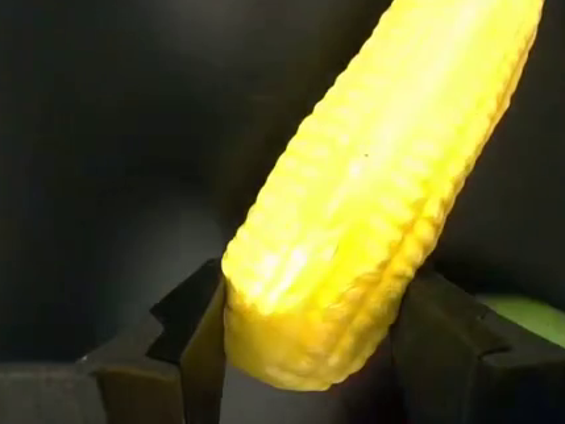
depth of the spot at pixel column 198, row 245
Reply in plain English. I'd say 14.0 cm.
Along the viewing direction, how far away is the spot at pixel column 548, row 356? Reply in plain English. 6.3 cm from the camera.
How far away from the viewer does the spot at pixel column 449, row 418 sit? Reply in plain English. It's roughly 7.2 cm from the lens.
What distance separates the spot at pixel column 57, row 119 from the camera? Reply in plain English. Close to 11.8 cm.
